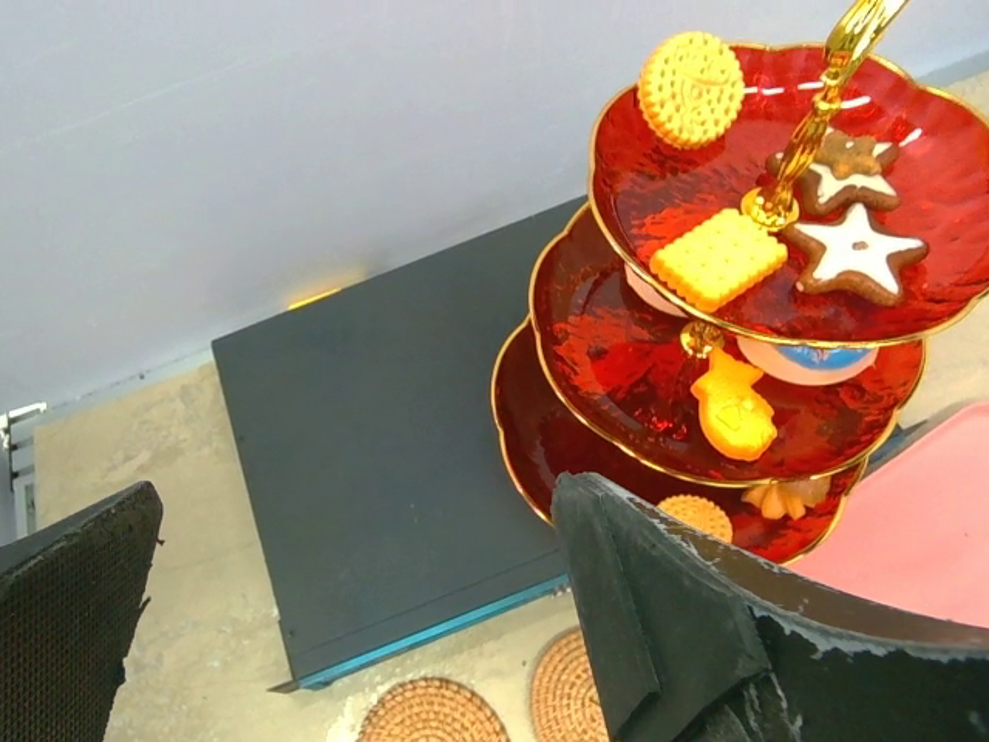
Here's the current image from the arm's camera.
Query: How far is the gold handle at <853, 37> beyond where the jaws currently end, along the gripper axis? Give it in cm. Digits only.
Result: 12.2
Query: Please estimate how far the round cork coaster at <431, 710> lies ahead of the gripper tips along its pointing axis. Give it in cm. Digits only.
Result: 5.4
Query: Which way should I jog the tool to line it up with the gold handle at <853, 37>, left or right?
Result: right
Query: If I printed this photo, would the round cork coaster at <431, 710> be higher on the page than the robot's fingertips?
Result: no
